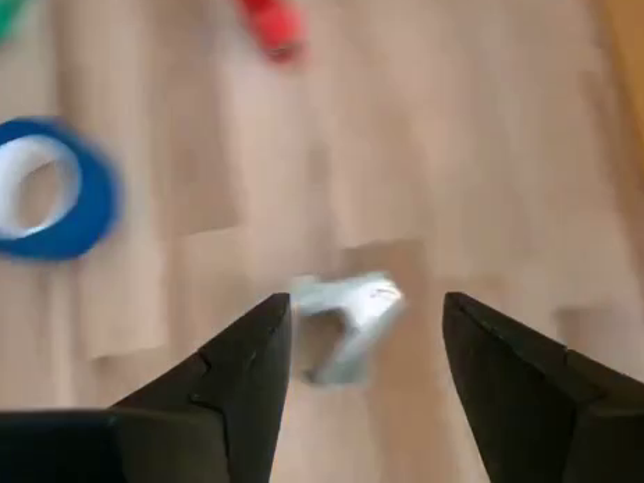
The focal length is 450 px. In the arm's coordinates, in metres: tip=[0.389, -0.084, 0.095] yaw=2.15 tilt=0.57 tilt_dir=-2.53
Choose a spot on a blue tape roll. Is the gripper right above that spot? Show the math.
Blue tape roll: at (27, 142)
Where the gripper would land: (361, 316)
Offset right in the image: about -0.152 m
Offset up in the image: about 0.077 m
Image right, in the arm's axes = (cos(yaw), sin(yaw)) = (cos(2.15), sin(2.15)) = (-0.547, 0.837)
Image up, in the arm's axes = (-sin(yaw), cos(yaw)) = (-0.837, -0.547)
Move = offset right * image right + offset up * image up = -0.152 * (-0.547, 0.837) + 0.077 * (-0.837, -0.547) = (0.019, -0.169) m
Goal = tip + move = (0.389, -0.084) + (0.019, -0.169) = (0.408, -0.253) m
Distance to move = sqrt(0.019^2 + (-0.169)^2) = 0.170 m
Lined up (within 0.02 m)? 0.170 >= 0.02, so no
